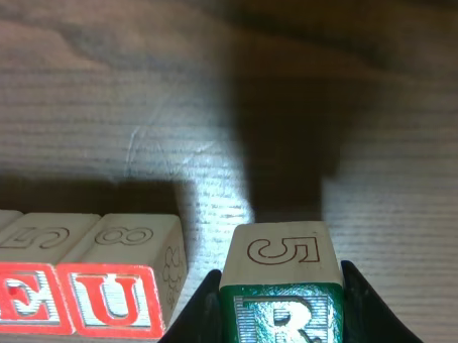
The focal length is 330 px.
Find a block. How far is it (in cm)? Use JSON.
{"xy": [280, 284], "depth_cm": 7.7}
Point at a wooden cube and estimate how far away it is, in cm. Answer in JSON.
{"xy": [7, 271], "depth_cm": 9.8}
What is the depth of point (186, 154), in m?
0.115
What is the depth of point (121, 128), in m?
0.111
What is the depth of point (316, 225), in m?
0.100
